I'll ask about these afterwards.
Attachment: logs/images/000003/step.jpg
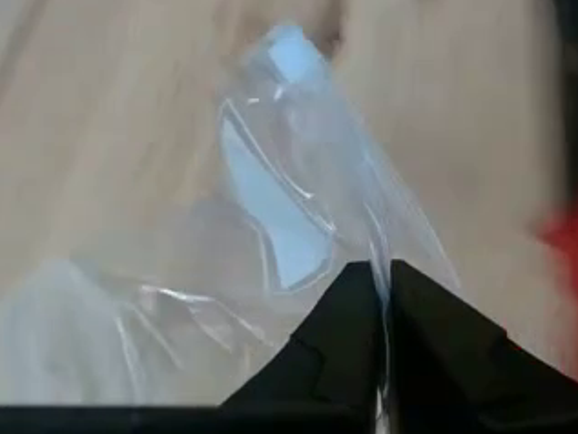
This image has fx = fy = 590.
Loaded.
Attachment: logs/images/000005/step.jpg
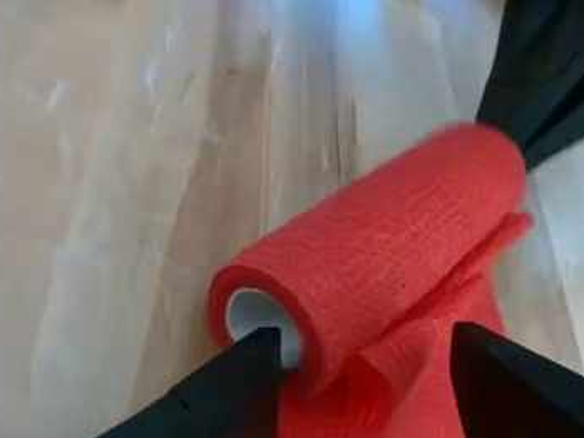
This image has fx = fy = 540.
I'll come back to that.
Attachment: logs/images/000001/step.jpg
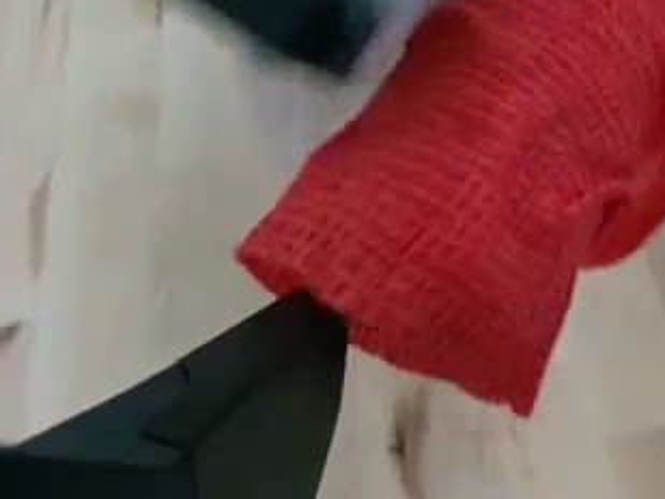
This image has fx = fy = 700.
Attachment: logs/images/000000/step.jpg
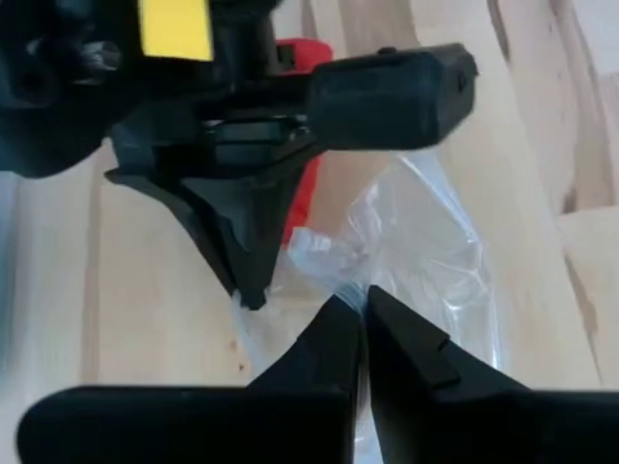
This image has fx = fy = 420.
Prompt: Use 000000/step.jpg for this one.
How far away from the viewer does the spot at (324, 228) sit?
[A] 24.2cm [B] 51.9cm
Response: A

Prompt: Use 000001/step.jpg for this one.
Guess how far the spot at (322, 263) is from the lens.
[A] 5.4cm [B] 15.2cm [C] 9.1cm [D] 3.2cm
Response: C

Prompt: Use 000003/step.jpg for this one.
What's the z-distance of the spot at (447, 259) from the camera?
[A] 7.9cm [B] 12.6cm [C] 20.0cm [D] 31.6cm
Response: C

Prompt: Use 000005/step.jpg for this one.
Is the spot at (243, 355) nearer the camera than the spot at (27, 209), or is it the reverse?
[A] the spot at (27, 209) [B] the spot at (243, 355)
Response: B

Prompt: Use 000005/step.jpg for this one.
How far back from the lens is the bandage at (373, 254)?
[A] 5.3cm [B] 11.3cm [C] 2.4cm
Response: B

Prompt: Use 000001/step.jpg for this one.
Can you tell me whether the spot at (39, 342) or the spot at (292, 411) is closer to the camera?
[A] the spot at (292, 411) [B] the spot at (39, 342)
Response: A

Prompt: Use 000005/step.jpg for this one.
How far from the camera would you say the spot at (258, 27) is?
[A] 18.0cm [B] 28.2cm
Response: A

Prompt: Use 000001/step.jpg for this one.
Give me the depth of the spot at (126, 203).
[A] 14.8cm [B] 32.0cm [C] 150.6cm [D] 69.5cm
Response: B

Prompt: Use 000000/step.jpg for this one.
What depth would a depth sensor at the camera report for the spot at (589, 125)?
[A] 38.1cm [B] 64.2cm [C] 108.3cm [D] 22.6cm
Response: D

